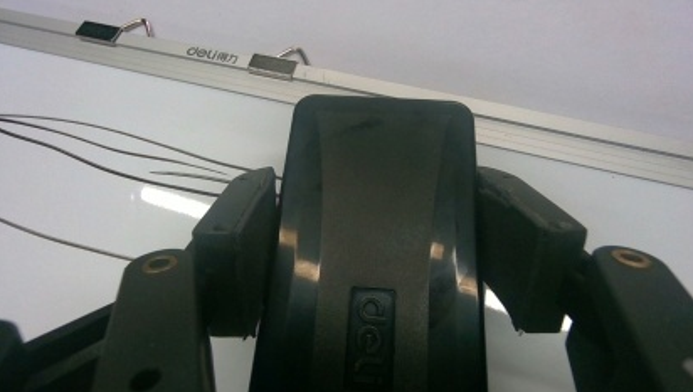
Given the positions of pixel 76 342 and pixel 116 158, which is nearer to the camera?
pixel 76 342

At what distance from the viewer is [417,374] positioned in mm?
70

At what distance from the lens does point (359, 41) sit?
163 millimetres

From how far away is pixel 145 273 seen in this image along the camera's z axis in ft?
0.211

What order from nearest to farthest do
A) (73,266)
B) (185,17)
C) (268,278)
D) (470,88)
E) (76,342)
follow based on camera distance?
1. (76,342)
2. (268,278)
3. (73,266)
4. (470,88)
5. (185,17)

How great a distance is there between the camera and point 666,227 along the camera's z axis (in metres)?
0.116

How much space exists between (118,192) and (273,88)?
0.222 ft

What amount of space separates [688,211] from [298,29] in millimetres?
163

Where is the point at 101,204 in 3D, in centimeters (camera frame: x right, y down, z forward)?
(-8.6, 0.3, 12.8)

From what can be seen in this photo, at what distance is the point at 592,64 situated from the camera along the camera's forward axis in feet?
0.499

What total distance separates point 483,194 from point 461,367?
3.9 centimetres

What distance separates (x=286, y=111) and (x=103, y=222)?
2.95 inches

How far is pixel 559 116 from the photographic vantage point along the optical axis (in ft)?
0.428

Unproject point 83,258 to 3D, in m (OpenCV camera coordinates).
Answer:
(-0.088, 0.021, 0.120)

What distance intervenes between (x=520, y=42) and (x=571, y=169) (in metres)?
0.066

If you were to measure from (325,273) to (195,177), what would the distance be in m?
0.075

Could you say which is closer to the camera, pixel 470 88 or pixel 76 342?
pixel 76 342

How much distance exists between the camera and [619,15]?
16.1cm

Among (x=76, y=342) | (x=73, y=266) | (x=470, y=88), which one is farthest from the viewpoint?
(x=470, y=88)

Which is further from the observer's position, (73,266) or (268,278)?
(73,266)

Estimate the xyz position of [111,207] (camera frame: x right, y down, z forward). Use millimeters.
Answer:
(-82, 4, 127)

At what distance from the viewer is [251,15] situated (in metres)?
0.172

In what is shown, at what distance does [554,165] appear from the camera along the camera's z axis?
0.126 m
